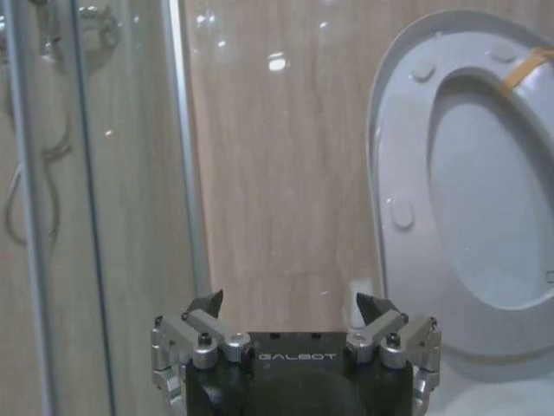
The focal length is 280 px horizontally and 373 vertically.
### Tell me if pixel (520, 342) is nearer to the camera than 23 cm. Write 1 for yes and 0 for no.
0

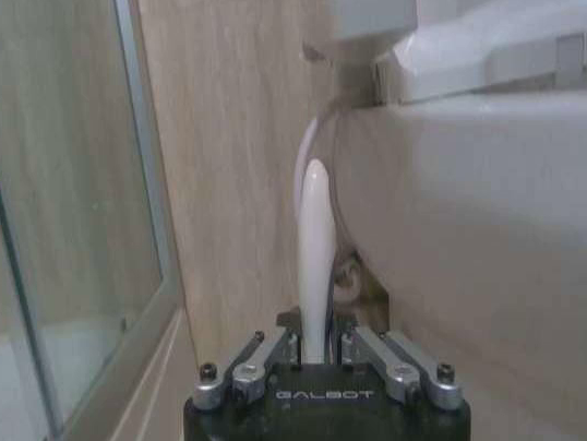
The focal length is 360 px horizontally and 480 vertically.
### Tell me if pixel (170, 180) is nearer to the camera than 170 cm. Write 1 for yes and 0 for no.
1

